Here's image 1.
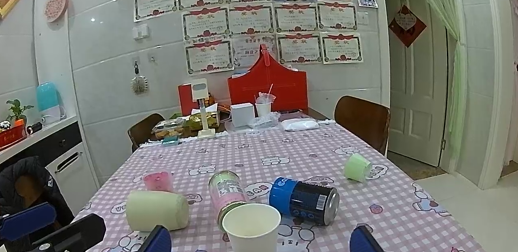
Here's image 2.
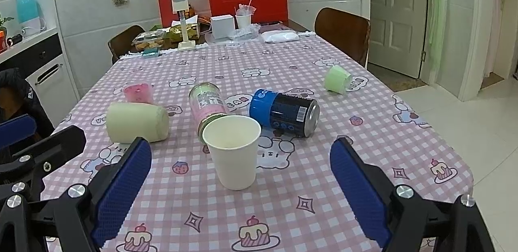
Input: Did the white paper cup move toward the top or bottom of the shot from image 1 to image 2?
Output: Top
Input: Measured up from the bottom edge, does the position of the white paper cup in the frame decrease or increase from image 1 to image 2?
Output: Increase
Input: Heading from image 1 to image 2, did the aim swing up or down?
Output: Down
